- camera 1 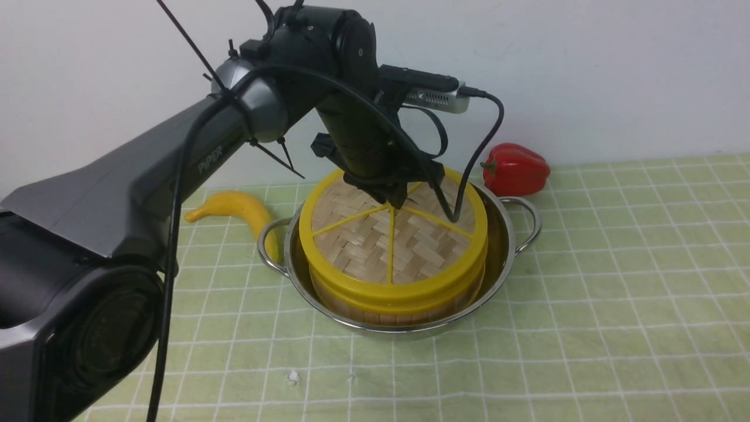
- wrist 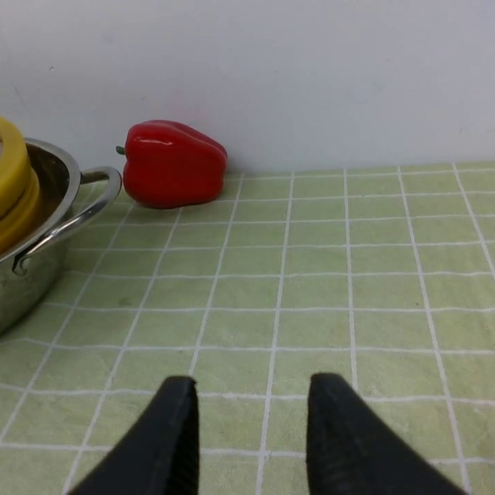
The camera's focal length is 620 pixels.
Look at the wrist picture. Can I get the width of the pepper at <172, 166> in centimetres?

7.9 cm

